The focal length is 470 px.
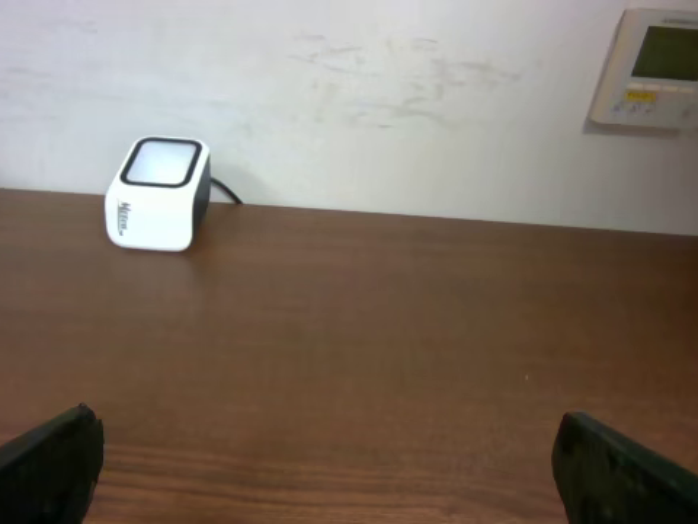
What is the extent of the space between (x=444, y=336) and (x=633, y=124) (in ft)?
1.34

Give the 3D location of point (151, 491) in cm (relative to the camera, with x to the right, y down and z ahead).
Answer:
(-11.0, 12.8, 25.8)

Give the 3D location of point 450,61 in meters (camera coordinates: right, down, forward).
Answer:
(0.118, -0.234, 0.556)

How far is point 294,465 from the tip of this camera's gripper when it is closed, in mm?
210

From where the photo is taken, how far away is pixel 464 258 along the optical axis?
549 millimetres

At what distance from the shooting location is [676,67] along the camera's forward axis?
57.2 centimetres

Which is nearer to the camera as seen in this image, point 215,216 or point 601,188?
point 215,216

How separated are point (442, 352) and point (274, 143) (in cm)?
34.5

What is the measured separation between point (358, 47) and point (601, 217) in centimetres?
40.6

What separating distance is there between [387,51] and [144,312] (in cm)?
39.1

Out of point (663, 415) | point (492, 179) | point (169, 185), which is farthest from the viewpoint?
point (492, 179)

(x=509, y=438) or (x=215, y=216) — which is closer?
(x=509, y=438)

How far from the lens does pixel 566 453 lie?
0.09m

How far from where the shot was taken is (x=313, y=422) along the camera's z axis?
1.027 feet

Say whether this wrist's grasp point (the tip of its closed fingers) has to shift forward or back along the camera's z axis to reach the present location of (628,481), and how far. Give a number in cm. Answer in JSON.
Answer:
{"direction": "back", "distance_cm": 2.1}

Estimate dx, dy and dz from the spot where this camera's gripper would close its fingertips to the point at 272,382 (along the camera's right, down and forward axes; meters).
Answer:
(-0.051, 0.053, 0.248)

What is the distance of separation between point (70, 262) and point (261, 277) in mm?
191

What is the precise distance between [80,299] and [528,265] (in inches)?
18.32

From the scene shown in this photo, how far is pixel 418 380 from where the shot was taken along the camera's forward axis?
360mm

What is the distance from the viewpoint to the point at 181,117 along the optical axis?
0.57m

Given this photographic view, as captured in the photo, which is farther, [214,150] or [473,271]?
[214,150]

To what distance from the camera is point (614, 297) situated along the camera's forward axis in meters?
0.50

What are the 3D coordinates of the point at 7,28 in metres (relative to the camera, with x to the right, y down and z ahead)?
(-0.386, -0.265, 0.510)

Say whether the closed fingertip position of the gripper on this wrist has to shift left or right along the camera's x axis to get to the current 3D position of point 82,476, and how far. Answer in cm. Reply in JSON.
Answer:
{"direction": "left", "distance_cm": 4.5}

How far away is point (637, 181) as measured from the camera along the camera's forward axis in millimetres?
644

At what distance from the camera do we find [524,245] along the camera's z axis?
59.9cm

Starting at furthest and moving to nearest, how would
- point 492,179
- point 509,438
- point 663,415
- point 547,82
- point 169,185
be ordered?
point 492,179, point 547,82, point 169,185, point 663,415, point 509,438
